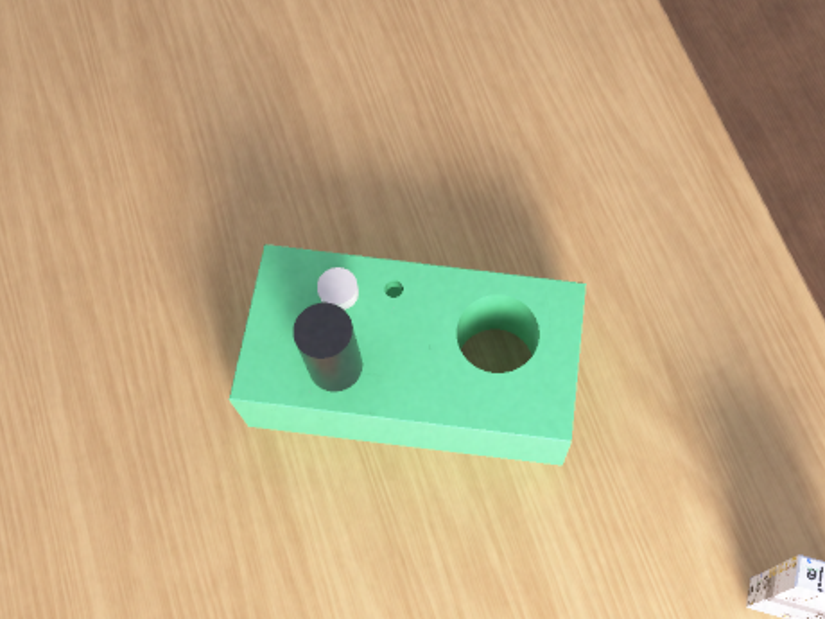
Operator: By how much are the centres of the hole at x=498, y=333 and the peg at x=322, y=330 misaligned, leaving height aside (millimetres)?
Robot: 66 millimetres
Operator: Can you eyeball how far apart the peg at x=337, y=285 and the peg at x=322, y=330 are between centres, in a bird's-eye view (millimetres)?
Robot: 31 millimetres
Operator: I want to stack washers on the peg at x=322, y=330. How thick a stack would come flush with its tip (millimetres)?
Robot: 41 millimetres
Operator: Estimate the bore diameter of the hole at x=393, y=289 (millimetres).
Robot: 8 millimetres
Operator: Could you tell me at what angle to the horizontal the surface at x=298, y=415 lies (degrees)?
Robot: 89 degrees
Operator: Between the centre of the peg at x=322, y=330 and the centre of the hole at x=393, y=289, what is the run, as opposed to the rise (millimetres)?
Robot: 39 millimetres
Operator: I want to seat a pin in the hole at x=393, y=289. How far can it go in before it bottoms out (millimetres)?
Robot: 7 millimetres
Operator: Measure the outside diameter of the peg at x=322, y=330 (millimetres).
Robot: 21 millimetres
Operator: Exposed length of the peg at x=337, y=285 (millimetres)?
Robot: 7 millimetres
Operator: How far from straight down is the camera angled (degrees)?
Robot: 21 degrees
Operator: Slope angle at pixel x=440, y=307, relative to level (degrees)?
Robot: 0 degrees
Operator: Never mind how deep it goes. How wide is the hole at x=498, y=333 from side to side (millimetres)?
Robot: 34 millimetres
